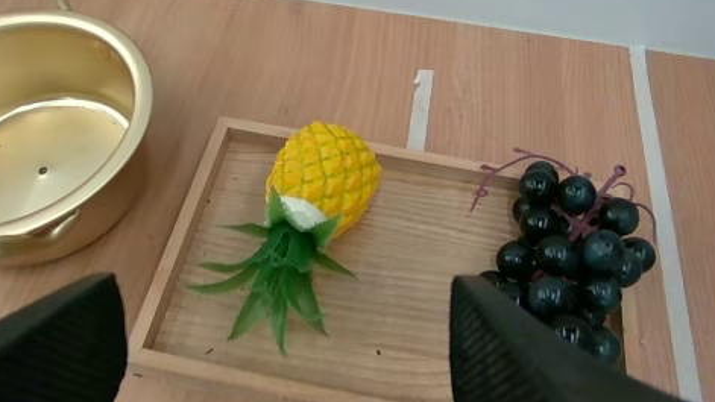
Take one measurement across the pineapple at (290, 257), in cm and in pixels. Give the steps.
Actual size ≈ 12.2 cm
Endpoints: (236, 338), (366, 147)
Size in pixels = √((366 − 236)² + (338 − 147)²) = 231 px
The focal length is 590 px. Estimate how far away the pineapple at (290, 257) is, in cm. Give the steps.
Depth = focal length × actual size ÷ size in pixels = 590 × 12.2 ÷ 231 = 31.2 cm
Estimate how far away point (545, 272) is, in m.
0.301
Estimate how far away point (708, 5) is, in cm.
42.7
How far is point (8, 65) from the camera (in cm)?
38.4
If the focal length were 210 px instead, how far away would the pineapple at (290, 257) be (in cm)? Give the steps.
Depth = focal length × actual size ÷ size in pixels = 210 × 12.2 ÷ 231 = 11.1 cm
